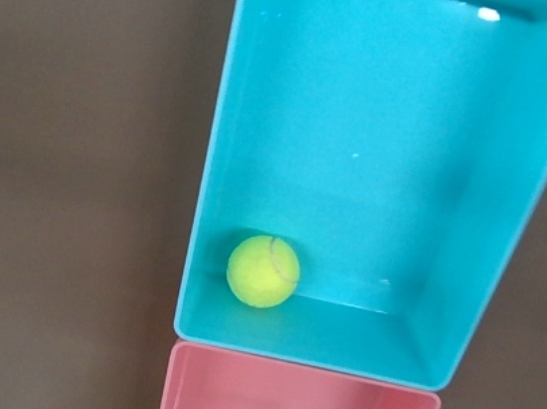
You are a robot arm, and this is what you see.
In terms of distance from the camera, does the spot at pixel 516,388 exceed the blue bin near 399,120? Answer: yep
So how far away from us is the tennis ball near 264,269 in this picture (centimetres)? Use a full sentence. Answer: The tennis ball near 264,269 has a depth from the camera of 44.5 cm.
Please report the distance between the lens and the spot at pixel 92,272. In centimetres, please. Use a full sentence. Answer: The distance from the camera to the spot at pixel 92,272 is 51.1 cm.
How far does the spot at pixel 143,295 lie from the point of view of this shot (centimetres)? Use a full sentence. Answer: The distance between the lens and the spot at pixel 143,295 is 51.9 cm.
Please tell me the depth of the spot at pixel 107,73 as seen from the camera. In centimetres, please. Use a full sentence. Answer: In camera coordinates, the spot at pixel 107,73 has a depth of 44.1 cm.
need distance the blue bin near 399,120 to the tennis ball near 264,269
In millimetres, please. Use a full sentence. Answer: From the blue bin near 399,120 to the tennis ball near 264,269 it is 171 mm.
